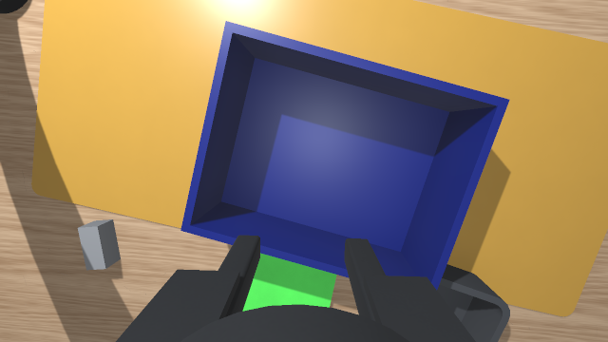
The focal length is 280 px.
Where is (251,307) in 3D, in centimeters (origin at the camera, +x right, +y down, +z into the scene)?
(-6.7, 17.2, 35.8)

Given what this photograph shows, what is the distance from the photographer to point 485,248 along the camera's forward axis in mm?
339

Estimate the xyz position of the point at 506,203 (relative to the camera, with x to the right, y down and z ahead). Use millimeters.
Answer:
(236, 38, 330)

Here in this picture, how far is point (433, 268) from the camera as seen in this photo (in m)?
0.26

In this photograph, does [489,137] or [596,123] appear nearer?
[489,137]

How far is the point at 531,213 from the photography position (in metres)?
0.33

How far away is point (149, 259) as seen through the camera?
0.36 metres

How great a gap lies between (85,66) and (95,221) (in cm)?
18.7

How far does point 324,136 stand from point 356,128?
0.04m

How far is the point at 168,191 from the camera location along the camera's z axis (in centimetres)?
34.7

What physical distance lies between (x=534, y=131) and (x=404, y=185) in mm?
154

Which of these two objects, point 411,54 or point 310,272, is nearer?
point 411,54

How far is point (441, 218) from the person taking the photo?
270mm

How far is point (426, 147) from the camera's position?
0.32 meters

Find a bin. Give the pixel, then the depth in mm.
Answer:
[336, 156], 328 mm

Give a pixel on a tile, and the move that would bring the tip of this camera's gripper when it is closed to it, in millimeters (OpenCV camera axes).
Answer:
(289,284), offset (-18, 104, 216)

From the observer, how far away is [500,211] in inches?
13.07

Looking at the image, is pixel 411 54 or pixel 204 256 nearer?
pixel 411 54

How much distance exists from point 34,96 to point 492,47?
20.77 inches

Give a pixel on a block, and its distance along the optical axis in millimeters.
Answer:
(99, 244), 336 millimeters
